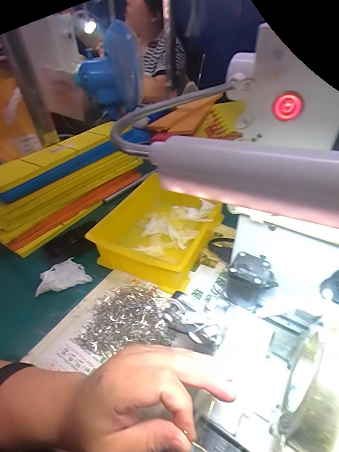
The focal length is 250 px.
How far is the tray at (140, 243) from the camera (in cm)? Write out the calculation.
Endpoints: (86, 233), (189, 281)
Real size ≈ 22.0 cm
Apparent size = √((189 - 86)² + (281 - 233)²) = 114 px
Depth = focal length × real size / apparent size = 250 × 22.0 / 114 = 48.2 cm
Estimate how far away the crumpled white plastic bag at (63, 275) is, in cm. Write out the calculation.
Endpoints: (34, 295), (92, 277)
Real size ≈ 10.3 cm
Apparent size = √((92 - 34)² + (295 - 277)²) = 61 px
Depth = focal length × real size / apparent size = 250 × 10.3 / 61 = 42.2 cm
